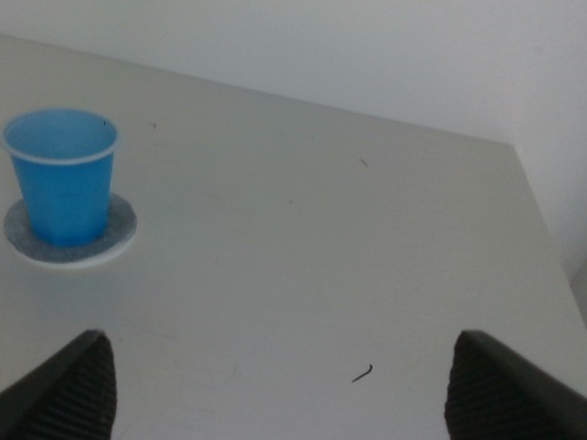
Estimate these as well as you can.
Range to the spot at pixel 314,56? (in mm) approximately 627 millimetres
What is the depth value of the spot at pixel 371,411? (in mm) approximately 320 millimetres
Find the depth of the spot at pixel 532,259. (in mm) approximately 478 millimetres
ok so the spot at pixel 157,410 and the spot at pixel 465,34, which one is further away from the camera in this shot the spot at pixel 465,34
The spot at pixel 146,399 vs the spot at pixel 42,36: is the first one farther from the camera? nope
